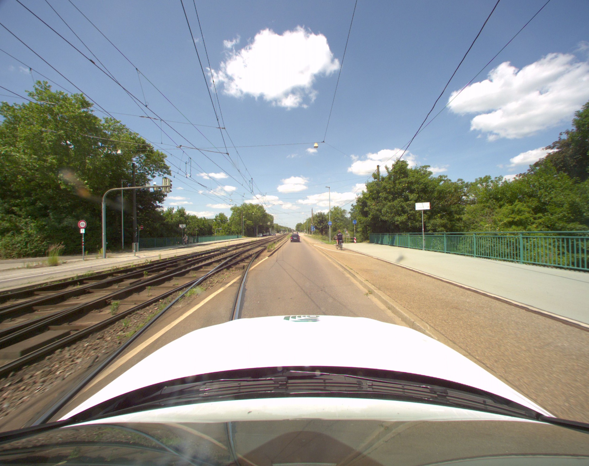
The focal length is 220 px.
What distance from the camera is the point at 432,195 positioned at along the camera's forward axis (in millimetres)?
23640

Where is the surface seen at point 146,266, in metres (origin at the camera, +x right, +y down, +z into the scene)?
(-8.06, 1.79, 11.65)

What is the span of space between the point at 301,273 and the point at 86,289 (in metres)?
6.78

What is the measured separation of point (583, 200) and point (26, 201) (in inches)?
1959

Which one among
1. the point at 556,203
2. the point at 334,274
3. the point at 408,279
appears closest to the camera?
the point at 408,279

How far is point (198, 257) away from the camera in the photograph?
1454 cm

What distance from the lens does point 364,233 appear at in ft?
117

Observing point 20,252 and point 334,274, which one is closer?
point 334,274

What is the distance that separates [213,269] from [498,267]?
11.3 m

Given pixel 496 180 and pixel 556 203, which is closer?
pixel 556 203

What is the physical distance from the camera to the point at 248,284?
253 inches

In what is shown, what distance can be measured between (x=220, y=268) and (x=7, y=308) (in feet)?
18.9

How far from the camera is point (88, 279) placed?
27.1ft

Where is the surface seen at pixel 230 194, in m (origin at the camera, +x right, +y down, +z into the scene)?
(-9.26, -5.01, 30.21)

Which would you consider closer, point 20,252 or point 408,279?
point 408,279

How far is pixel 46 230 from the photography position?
23069 millimetres

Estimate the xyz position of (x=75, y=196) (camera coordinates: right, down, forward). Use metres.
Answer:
(-26.00, -4.02, 25.67)

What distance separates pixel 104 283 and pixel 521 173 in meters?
36.2

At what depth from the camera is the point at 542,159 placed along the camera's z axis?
21754mm

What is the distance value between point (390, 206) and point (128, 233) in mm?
33176

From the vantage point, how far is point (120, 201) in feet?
101

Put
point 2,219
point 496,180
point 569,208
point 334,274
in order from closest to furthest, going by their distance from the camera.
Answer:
point 334,274, point 569,208, point 2,219, point 496,180

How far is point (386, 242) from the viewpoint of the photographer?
960 inches
